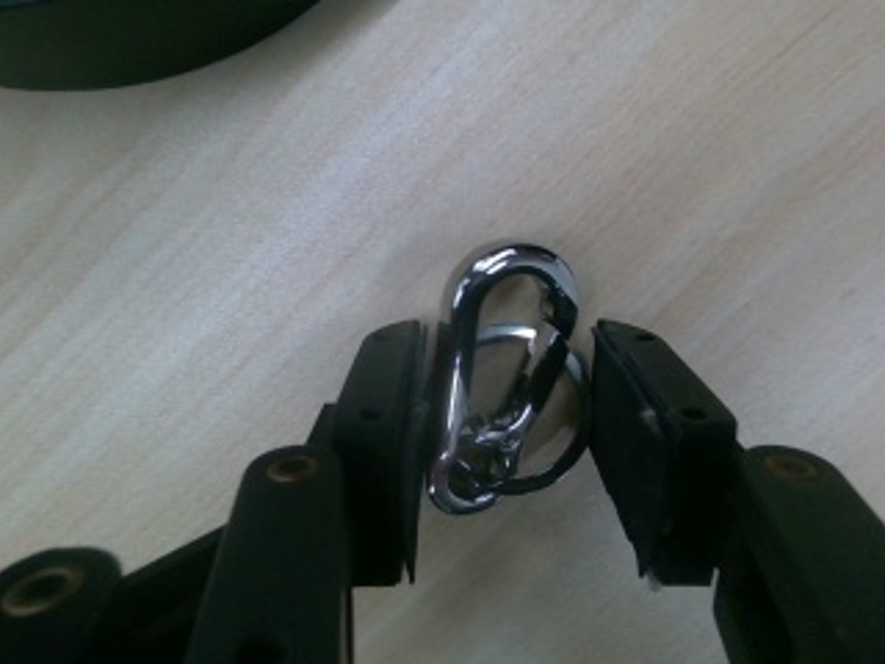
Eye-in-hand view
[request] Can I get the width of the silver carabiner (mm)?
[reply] 24 mm
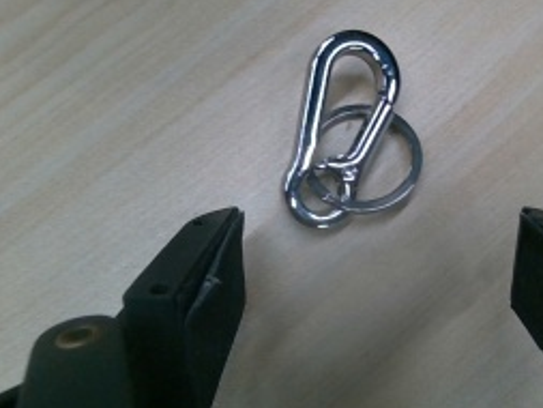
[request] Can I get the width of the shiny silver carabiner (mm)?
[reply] 31 mm
